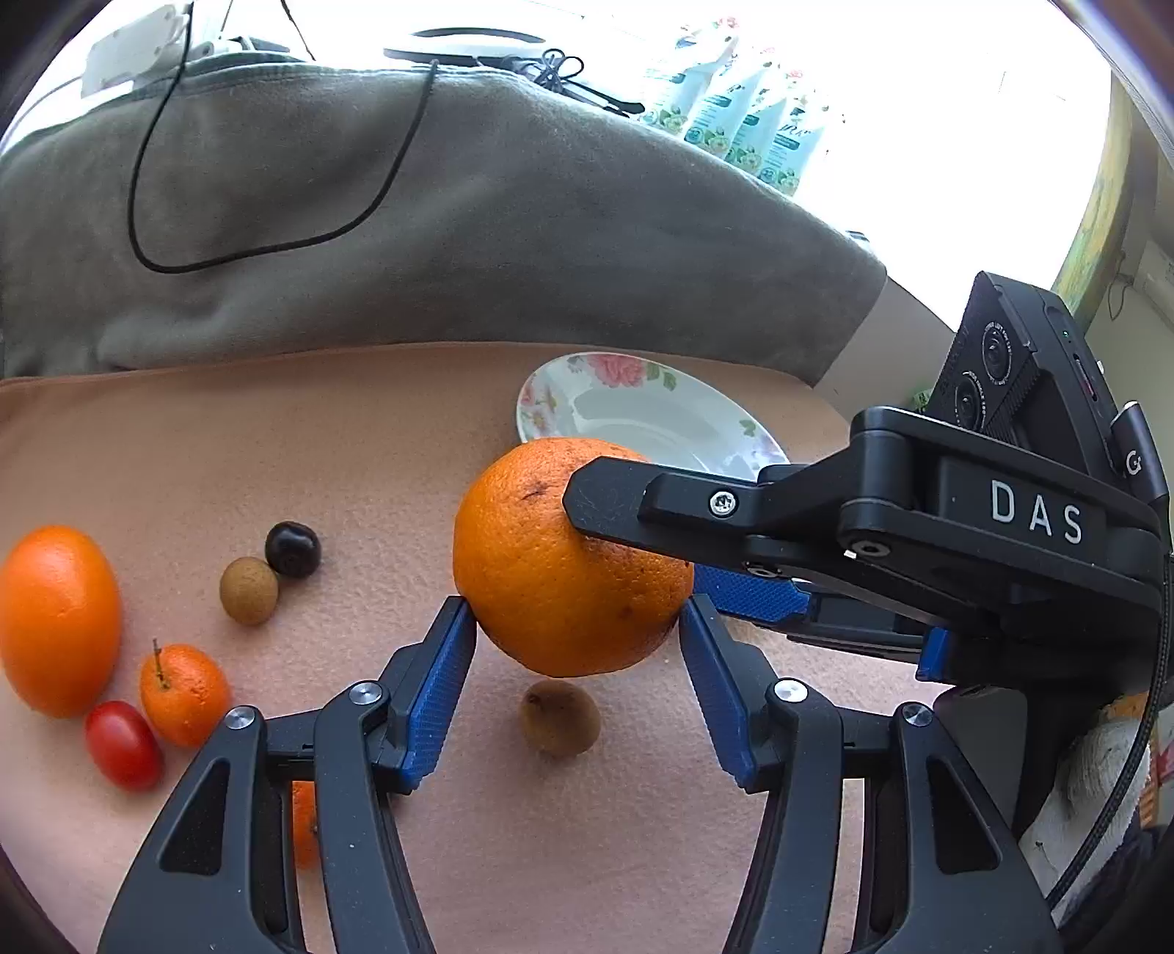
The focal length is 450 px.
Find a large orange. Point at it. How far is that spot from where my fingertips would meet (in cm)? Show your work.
Where the fingertips would meet: pixel (578, 605), depth ≈ 13.1 cm
Large orange: pixel (569, 558), depth ≈ 10.4 cm
Forward = object depth − fingertip depth = 10.4 − 13.1 = -2.7 cm
Right of the fingertips ≈ -0.2 cm
Down from the fingertips ≈ -1.8 cm
Distance = √(forward² + right² + down²) = √((-2.7)² + (-0.2)² + (-1.8)²) = 3.3 cm
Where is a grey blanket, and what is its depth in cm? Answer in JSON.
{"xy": [373, 227], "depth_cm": 20.0}
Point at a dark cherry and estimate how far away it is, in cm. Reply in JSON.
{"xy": [292, 549], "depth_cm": 15.2}
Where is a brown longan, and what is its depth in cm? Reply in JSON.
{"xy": [250, 591], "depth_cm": 13.2}
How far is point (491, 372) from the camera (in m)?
0.288
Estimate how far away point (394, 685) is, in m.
0.080
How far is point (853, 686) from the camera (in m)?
0.200
